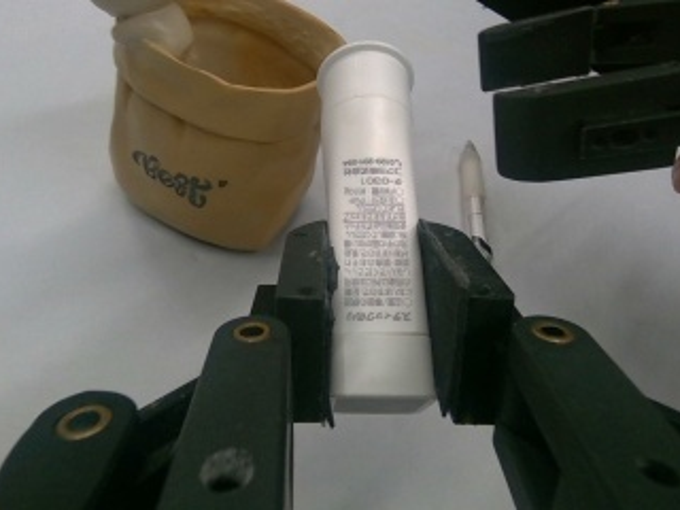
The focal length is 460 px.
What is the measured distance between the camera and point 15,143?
0.664ft

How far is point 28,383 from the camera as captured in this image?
5.51 inches

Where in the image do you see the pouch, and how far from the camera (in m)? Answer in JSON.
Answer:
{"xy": [215, 128], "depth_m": 0.145}

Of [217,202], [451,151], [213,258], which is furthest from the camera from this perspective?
[451,151]

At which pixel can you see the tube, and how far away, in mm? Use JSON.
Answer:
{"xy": [370, 213], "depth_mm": 92}

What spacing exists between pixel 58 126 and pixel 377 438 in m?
0.202

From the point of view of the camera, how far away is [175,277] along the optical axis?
178 mm

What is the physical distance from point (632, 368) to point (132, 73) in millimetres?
229

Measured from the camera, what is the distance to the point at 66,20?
0.901ft

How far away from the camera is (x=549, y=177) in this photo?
116 mm

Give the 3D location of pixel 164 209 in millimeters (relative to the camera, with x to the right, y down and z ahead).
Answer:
(-69, -18, 178)

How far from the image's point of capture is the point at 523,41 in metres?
0.177

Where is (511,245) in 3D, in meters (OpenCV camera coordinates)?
(0.087, -0.005, 0.238)

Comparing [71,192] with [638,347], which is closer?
[71,192]

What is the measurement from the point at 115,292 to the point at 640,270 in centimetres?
25.7

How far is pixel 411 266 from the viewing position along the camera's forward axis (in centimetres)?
8.9

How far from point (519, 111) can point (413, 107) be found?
206 mm

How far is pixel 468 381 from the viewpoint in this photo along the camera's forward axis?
7.4 cm
